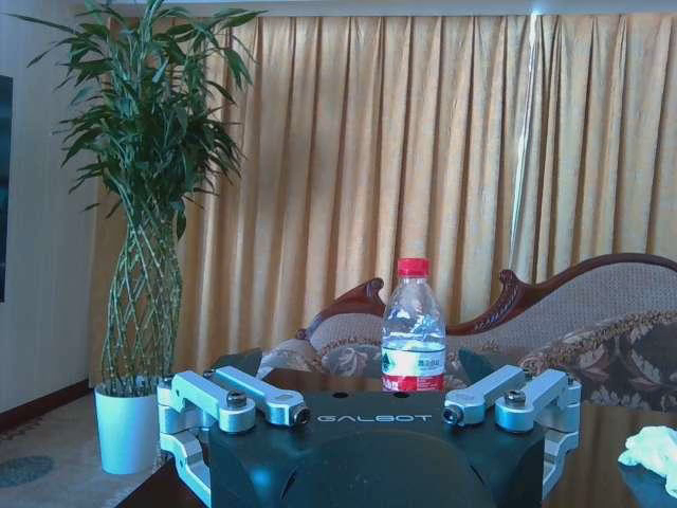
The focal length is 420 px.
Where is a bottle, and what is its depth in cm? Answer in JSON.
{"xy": [415, 338], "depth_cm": 41.2}
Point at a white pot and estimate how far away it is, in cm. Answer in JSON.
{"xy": [128, 418], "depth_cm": 173.6}
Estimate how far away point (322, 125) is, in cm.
242.2
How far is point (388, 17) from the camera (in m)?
2.361
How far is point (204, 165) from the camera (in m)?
2.010
